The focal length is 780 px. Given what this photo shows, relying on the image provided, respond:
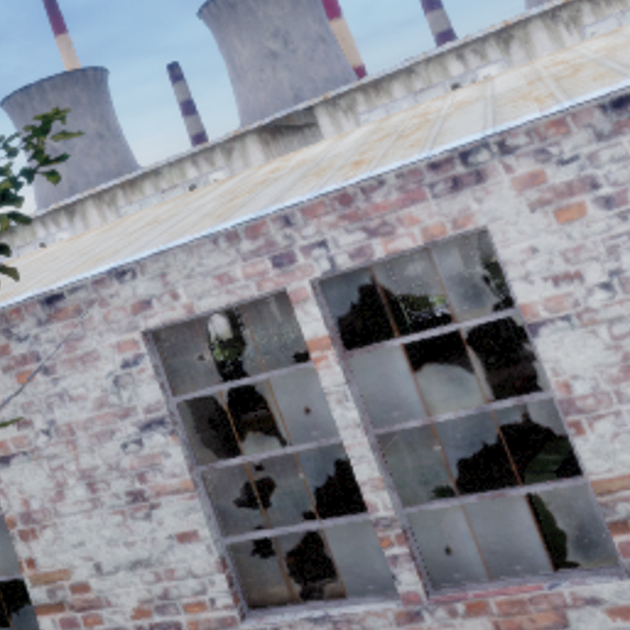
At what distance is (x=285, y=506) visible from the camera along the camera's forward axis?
47.9ft

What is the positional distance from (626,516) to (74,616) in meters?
5.93

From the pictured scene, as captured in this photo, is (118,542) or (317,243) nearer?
(317,243)

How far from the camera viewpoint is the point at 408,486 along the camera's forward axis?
9.13 meters

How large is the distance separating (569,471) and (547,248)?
248 cm

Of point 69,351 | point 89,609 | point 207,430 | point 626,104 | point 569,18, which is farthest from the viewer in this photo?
point 569,18

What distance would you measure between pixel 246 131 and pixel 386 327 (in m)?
13.3

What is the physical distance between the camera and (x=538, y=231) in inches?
284

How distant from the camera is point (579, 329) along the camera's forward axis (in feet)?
24.1

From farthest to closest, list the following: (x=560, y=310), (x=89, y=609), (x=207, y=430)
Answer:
(x=207, y=430), (x=89, y=609), (x=560, y=310)

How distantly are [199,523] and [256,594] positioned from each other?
3495 millimetres

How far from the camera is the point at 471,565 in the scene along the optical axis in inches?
376

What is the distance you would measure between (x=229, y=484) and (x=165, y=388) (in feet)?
12.5

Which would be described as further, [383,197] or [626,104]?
[383,197]

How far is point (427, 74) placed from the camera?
2833 cm

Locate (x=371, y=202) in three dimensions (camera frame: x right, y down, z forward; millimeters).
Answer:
(499, -1082, 7486)

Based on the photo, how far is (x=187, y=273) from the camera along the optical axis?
8137 millimetres

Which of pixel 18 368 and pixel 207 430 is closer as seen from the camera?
pixel 18 368

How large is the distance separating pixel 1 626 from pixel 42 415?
4.51 m

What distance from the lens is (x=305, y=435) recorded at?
17.9 metres

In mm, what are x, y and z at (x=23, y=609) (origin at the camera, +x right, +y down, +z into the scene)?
(-4292, 4177, 11905)

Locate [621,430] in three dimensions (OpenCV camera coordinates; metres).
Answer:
(2.47, 0.86, 7.49)

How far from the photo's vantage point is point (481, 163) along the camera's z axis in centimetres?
717
